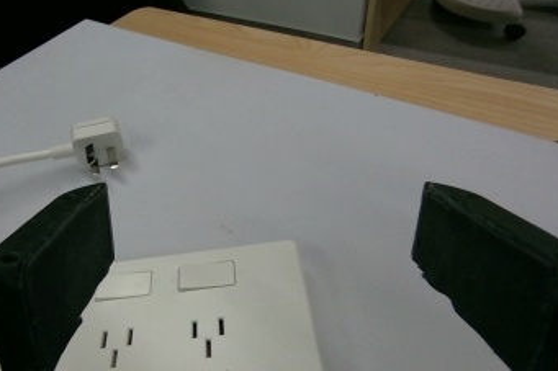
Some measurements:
Q: If this were one lens of a stereo pair, which would show the larger disparity between left and right images: the plug near (99, 144) or the power strip near (205, 309)?
A: the power strip
Q: If both were identical tools, which would look smaller to this wrist camera, the power strip near (205, 309) or the plug near (99, 144)?
A: the plug
Q: If a robot asked for the item further left, in the camera's view, chose wrongly, which did it take, the power strip near (205, 309) or the plug near (99, 144)?
A: the power strip
Q: If the power strip near (205, 309) were nudged slightly to the left from the camera's view, would the power strip near (205, 309) and the plug near (99, 144) end up further apart or closer together?
A: closer together
